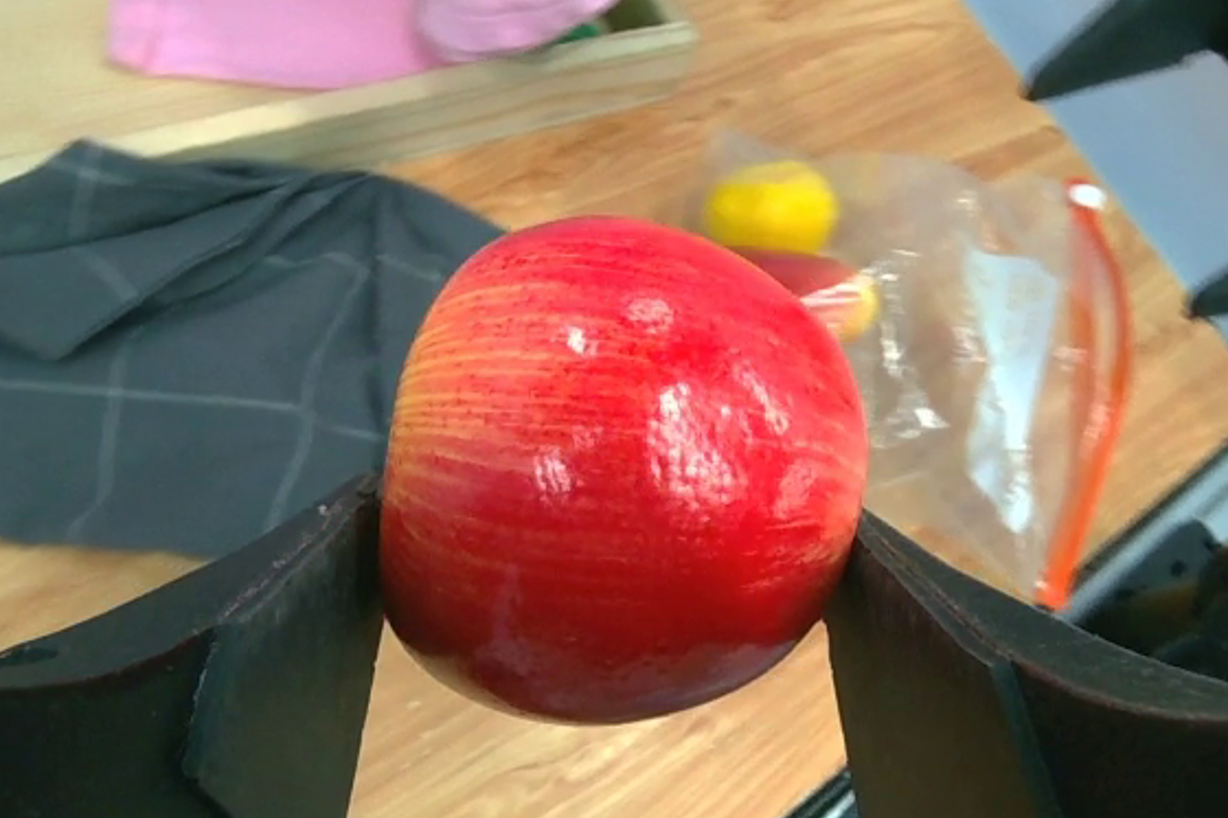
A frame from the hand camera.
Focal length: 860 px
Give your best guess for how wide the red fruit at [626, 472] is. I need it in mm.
Roughly 64 mm.
